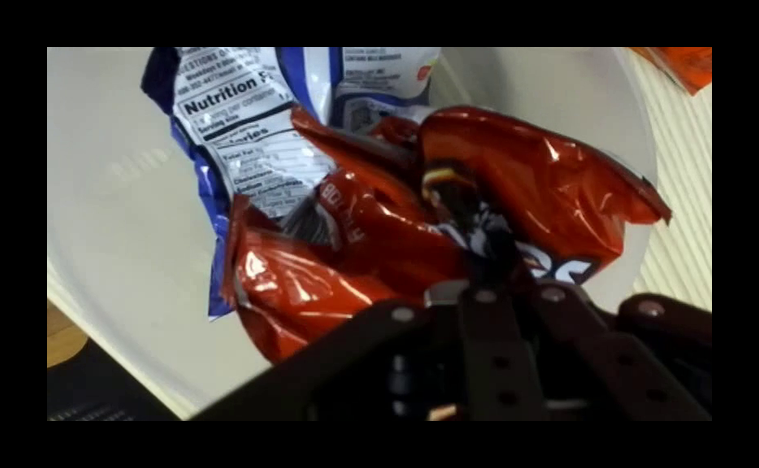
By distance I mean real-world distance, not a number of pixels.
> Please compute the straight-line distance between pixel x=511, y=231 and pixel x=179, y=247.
They're about 16.2 centimeters apart.
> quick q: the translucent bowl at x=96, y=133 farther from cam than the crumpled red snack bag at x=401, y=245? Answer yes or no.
Yes.
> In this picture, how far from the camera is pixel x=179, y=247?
Looks like 26.2 centimeters.
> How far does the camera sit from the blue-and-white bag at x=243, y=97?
The depth is 17.8 centimeters.
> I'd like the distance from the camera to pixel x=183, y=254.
Around 26.3 centimeters.
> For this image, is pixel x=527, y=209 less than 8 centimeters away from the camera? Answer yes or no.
No.
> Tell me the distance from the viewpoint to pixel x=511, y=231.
Approximately 15.7 centimeters.
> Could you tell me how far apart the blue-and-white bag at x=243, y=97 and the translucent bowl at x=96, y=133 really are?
Roughly 6.9 centimeters in a straight line.
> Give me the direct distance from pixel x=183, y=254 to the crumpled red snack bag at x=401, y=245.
About 13.6 centimeters apart.
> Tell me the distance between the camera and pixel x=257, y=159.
The depth is 18.1 centimeters.
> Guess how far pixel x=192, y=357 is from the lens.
Around 25.4 centimeters.
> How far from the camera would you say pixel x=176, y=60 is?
Looks like 17.7 centimeters.
